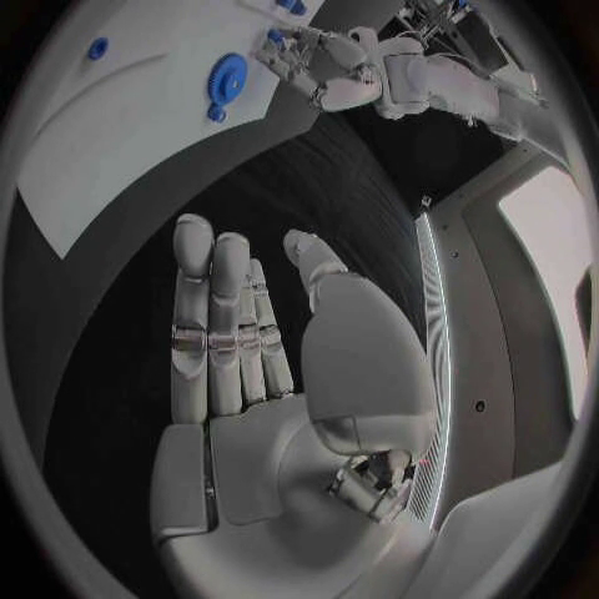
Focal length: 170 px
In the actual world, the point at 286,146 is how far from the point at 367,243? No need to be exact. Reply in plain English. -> It's about 81 cm.
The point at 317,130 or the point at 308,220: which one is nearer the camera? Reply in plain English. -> The point at 308,220.
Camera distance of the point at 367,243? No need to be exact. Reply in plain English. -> I'd say 118 cm.
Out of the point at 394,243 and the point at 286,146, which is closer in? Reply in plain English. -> That would be the point at 286,146.
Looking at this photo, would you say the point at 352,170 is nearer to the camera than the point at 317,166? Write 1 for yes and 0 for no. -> 0
